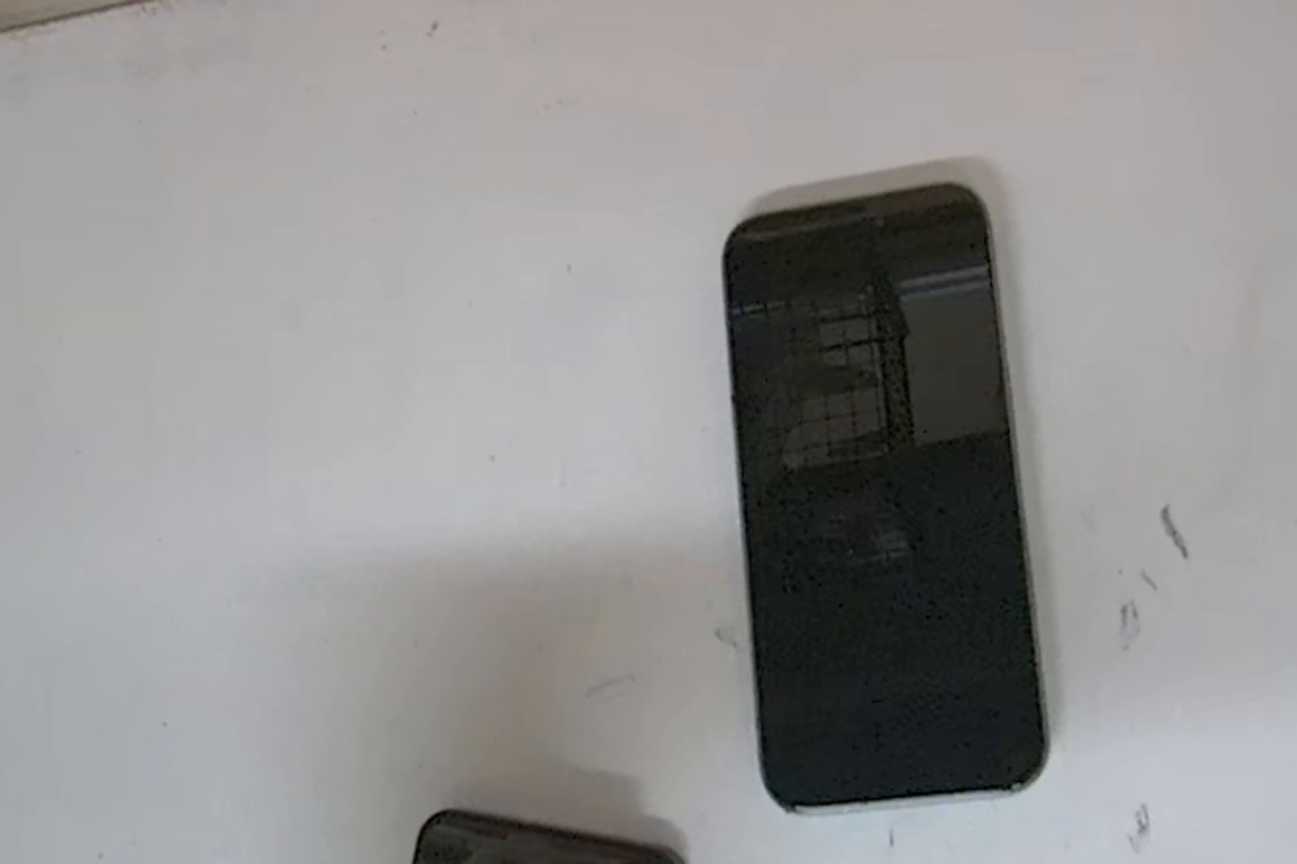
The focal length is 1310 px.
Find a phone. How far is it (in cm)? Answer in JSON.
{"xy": [863, 284], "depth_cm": 34.3}
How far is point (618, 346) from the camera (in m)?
0.358
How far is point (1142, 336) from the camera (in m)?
0.336
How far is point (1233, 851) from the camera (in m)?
0.310
